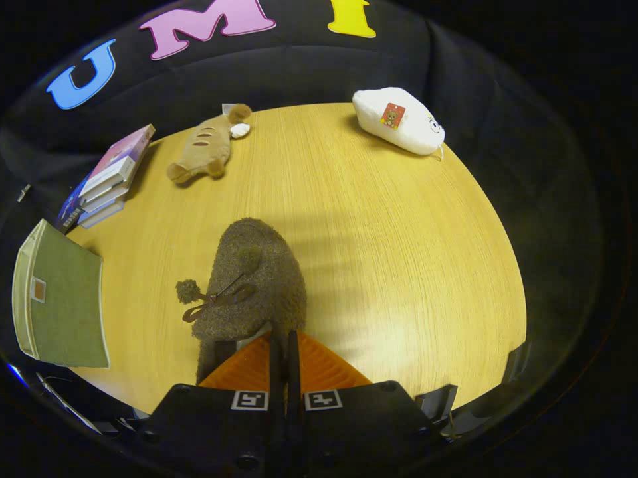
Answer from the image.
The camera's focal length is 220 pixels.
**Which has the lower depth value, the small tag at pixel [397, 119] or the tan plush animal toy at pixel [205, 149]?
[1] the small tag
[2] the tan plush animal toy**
[1]

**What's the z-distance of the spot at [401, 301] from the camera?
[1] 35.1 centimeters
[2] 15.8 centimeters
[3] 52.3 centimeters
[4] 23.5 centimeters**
[4]

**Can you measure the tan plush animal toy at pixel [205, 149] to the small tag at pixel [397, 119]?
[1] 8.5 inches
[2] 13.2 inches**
[2]

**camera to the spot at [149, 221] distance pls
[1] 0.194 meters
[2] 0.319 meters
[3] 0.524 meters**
[2]

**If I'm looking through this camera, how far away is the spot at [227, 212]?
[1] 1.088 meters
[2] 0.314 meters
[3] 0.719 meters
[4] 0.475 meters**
[2]

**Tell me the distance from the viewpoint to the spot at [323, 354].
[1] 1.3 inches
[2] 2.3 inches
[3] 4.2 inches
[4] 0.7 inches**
[3]

